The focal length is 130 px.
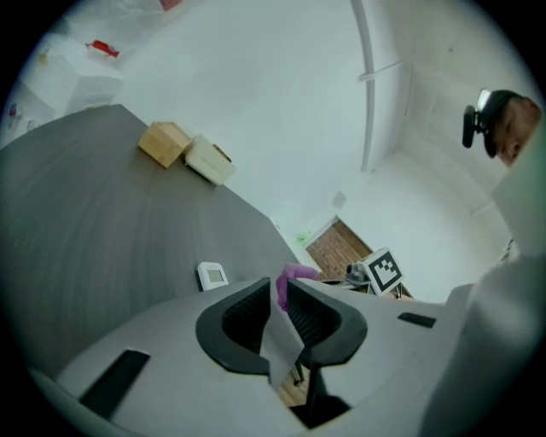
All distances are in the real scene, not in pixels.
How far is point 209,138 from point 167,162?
29.2 cm

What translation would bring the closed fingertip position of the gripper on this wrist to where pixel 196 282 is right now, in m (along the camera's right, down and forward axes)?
(-0.137, 0.056, 0.070)

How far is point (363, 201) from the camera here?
1677 mm

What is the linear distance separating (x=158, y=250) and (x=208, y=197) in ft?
1.03

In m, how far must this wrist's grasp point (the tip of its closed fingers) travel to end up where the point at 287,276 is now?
0.12

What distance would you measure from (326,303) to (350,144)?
143.9 centimetres

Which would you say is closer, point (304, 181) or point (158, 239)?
point (158, 239)

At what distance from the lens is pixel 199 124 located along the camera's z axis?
1.429 feet

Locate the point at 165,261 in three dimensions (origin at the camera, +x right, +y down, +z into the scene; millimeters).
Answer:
(-168, 68, 156)

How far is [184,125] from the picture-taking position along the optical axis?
0.40 metres

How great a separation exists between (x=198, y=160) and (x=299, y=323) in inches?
22.33

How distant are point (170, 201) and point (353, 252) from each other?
1.99 meters

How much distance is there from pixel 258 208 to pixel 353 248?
1.48 m

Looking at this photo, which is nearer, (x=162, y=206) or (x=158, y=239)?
(x=158, y=239)

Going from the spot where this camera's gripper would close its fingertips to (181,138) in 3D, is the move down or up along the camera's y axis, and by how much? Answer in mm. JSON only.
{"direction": "up", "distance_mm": 324}

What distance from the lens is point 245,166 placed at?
2.347ft

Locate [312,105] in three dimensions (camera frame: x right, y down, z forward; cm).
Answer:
(22.7, -67.5, 61.7)

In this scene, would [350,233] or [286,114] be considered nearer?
[286,114]

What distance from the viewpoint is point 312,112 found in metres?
0.65

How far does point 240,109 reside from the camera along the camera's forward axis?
18.82 inches

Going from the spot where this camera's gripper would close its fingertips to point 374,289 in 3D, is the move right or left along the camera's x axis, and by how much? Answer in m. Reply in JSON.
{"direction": "right", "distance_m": 0.149}

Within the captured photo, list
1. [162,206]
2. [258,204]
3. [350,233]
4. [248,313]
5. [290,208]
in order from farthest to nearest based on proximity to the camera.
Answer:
[350,233] > [290,208] > [258,204] > [162,206] > [248,313]

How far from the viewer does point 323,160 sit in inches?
40.81

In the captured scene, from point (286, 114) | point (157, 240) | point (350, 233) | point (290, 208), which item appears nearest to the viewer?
point (157, 240)

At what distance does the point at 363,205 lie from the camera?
167.1 centimetres

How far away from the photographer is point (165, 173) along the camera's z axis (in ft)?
0.94

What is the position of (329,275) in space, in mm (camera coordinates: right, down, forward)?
(753, 803, 1608)
